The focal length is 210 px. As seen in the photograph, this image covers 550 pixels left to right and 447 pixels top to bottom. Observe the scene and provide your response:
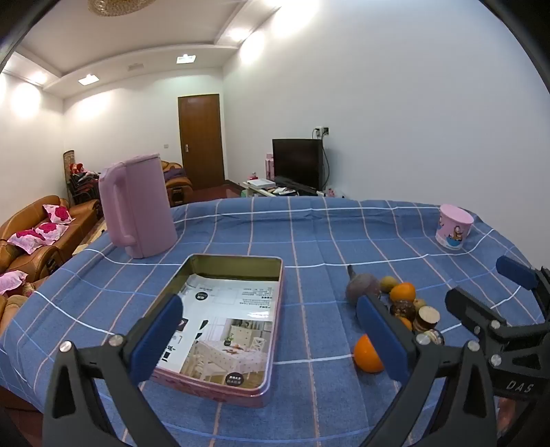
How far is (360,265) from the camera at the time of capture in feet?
1.160

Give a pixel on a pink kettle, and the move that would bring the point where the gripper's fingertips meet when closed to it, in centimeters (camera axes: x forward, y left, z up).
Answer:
(138, 210), offset (23.8, 26.8, 8.6)

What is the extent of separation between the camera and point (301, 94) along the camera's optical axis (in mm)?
1715

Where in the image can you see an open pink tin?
(220, 387)

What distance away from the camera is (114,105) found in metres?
2.680

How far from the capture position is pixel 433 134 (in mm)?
800

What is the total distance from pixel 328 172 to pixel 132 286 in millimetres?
1741

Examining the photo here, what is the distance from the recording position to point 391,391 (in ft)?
0.463

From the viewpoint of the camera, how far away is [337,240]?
0.440 metres

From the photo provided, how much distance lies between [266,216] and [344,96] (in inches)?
56.74

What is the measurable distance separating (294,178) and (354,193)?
26.06 inches

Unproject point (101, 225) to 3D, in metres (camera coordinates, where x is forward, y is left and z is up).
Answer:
(1.593, 1.649, 0.094)

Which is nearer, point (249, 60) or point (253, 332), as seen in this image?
point (253, 332)

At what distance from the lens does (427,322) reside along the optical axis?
18.4 centimetres

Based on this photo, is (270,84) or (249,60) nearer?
(270,84)

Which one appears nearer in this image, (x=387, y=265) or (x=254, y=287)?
(x=254, y=287)

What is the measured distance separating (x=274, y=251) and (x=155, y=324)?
341 millimetres

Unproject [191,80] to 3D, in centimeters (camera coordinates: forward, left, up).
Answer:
(325.5, 159.7, 320.0)

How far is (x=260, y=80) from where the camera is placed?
2287 mm
